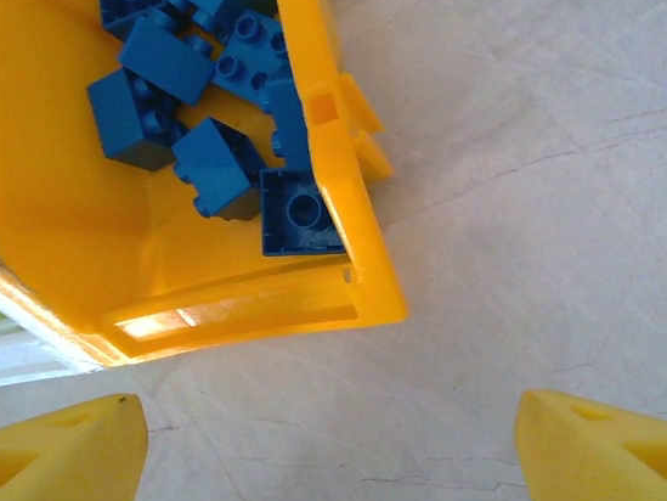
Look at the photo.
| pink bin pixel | not in view |
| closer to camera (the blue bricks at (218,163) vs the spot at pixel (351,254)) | spot at pixel (351,254) |
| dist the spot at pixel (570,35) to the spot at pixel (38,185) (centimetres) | 19.4 |
